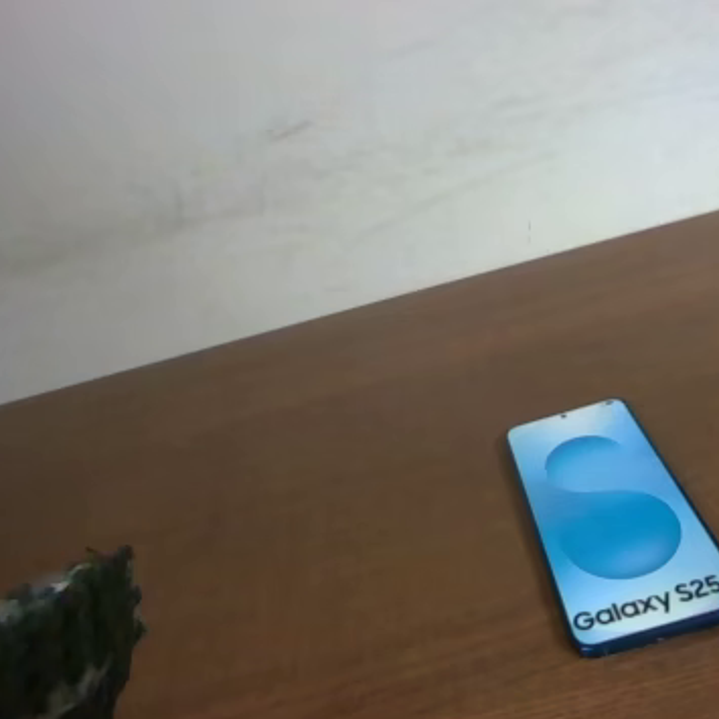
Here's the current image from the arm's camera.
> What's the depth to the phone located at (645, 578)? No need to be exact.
29 cm.
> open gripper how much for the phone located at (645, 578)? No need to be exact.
7 cm.
